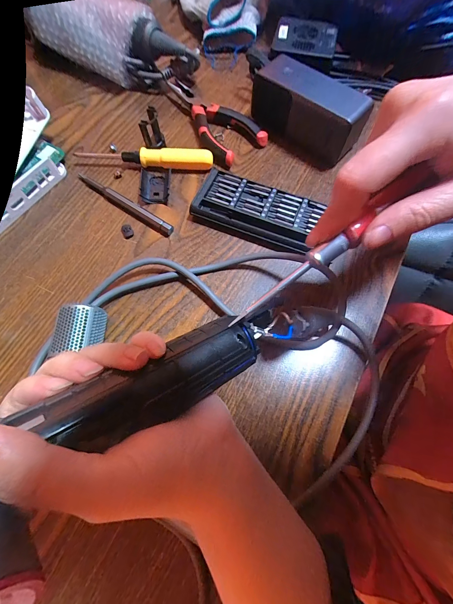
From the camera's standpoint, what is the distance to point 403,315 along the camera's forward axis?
0.429m

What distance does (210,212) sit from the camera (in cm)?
29.1

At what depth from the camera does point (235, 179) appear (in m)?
0.298

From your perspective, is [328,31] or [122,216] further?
[328,31]

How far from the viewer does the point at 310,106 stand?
29.4cm

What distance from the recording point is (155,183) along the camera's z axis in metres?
0.308

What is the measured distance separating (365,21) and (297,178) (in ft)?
0.579

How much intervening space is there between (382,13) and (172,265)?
36.7 cm

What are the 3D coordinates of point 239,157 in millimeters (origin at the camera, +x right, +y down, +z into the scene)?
(15, -176, 327)

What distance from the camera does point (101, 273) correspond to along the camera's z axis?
270mm

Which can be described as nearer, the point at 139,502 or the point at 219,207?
the point at 139,502

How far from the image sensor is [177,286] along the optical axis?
0.875 ft

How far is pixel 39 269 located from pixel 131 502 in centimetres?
25.3

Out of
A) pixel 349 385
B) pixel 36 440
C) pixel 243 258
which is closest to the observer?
pixel 36 440

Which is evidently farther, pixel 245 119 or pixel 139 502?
pixel 245 119

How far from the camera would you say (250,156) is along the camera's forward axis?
13.04 inches

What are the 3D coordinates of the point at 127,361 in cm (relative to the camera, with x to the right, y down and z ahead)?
(-4.4, 2.6, 11.9)

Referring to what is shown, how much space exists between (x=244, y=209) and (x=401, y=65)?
0.289m

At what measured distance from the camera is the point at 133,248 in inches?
11.07

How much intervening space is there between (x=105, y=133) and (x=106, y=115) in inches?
1.30

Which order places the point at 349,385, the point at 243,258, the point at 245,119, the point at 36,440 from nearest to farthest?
the point at 36,440, the point at 349,385, the point at 243,258, the point at 245,119

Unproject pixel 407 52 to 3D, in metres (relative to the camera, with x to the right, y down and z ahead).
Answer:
(0.213, -0.295, 0.318)

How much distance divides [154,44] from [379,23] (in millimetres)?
271
